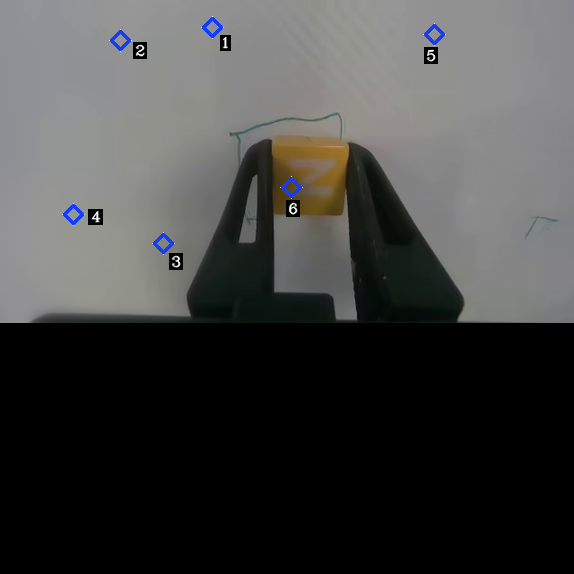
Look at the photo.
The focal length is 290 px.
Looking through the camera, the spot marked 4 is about 139 mm away.
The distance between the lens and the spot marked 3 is 147 mm.
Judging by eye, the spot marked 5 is 122 mm from the camera.
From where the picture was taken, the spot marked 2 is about 115 mm away.
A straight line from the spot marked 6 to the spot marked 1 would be 71 mm long.
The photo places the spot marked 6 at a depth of 117 mm.
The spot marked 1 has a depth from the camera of 116 mm.
